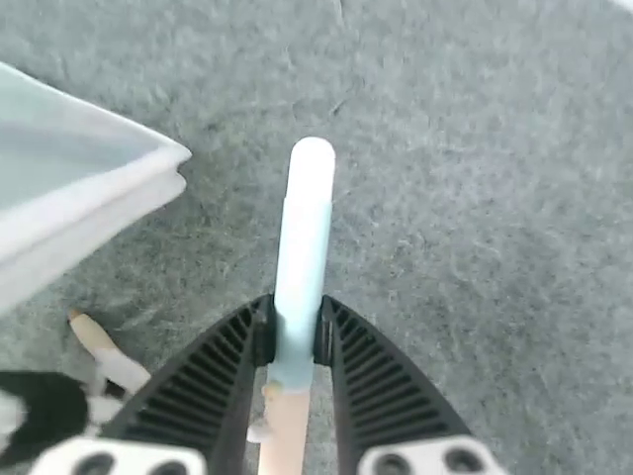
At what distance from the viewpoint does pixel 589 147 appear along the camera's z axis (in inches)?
12.68

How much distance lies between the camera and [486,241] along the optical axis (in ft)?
0.965

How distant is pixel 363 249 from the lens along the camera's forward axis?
0.288 meters

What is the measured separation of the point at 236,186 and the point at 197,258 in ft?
0.166

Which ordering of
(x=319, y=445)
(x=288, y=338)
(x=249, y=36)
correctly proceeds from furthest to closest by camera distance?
(x=249, y=36) > (x=319, y=445) > (x=288, y=338)

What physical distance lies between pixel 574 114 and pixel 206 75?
26.2 cm

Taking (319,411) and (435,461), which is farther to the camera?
(319,411)

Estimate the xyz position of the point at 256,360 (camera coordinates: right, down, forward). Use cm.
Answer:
(-1.8, 3.2, 11.7)

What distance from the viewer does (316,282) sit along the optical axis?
0.413 ft

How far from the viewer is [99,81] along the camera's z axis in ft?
0.930

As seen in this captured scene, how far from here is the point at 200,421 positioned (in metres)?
0.086

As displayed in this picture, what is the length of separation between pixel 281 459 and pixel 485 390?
17.9cm

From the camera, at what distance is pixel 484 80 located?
1.075 ft

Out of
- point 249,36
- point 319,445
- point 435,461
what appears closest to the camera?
point 435,461

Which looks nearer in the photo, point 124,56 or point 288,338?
point 288,338

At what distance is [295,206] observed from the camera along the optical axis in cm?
12.1

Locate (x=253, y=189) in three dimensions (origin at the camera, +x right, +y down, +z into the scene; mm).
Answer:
(-44, -30, 277)

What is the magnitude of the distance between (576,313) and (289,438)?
24.0cm

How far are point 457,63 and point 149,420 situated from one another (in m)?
0.325

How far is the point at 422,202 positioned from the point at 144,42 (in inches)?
8.41

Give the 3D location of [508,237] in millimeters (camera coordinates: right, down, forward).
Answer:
(122, 0, 297)

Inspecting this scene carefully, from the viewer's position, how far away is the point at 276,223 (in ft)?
0.898
